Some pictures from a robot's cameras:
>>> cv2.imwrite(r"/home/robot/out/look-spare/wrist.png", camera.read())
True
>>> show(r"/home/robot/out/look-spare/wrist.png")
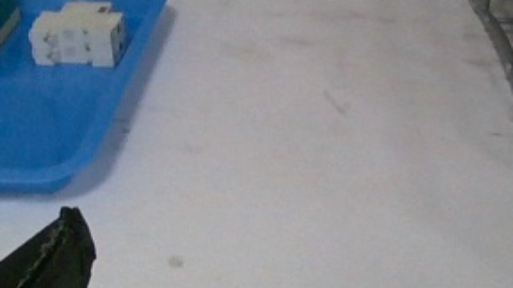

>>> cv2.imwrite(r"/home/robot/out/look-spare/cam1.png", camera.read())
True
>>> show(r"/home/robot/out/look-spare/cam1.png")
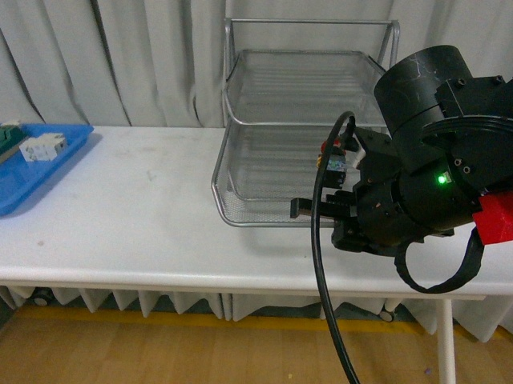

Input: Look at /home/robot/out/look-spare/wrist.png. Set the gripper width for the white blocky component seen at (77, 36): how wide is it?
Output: 8.6cm
